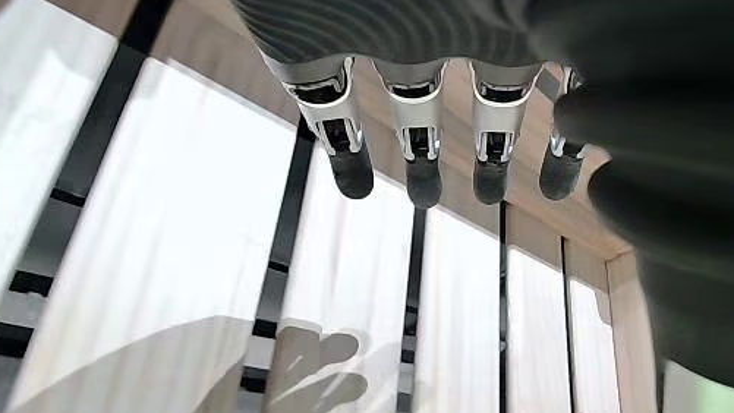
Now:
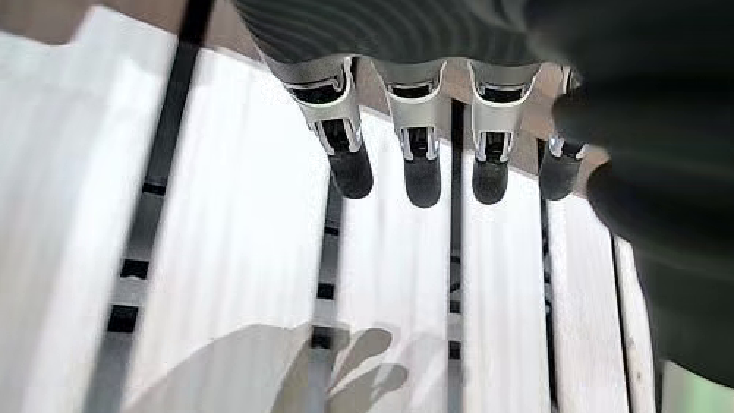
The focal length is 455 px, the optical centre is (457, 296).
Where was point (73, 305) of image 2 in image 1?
out of view
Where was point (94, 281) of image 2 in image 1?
out of view
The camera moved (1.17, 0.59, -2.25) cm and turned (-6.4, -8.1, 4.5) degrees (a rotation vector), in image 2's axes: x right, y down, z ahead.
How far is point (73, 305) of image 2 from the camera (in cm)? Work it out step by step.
Match in image 1: out of view, so can't triangulate
Estimated depth ≈ 18.2 cm
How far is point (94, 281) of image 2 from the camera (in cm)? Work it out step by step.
Match in image 1: out of view, so can't triangulate
Estimated depth ≈ 18.8 cm
